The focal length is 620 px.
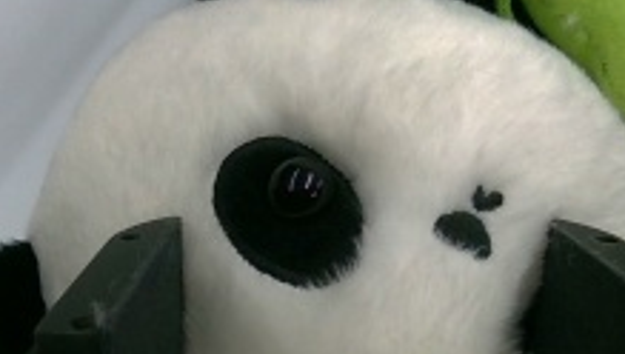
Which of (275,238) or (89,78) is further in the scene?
(89,78)

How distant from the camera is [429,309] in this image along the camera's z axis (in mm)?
94

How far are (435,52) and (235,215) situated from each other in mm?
41

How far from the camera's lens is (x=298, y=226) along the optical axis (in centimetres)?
9.9

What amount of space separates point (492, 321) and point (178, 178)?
0.053 m

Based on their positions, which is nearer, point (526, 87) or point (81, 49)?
point (526, 87)

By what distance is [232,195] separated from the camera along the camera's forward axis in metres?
0.102

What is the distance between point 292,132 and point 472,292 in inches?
1.50

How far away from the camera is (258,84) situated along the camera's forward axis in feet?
0.342

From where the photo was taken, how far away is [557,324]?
8.3cm

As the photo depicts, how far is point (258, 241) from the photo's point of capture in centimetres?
10.0

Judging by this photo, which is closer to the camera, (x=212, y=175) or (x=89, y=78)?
(x=212, y=175)

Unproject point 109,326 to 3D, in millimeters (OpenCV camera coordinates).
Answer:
(-21, 16, 64)

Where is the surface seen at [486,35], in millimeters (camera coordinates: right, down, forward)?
(28, -23, 103)

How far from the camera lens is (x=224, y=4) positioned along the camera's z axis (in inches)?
4.14

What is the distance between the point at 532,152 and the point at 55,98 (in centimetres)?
18.3

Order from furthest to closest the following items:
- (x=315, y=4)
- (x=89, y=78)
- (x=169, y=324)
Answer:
(x=89, y=78), (x=315, y=4), (x=169, y=324)

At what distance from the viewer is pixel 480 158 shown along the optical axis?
97 mm

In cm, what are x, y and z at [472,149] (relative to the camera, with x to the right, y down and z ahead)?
(2.5, -0.4, 9.7)

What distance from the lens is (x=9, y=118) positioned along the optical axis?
0.219 m

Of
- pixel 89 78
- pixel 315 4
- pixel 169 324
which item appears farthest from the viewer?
pixel 89 78

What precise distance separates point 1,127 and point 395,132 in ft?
0.560
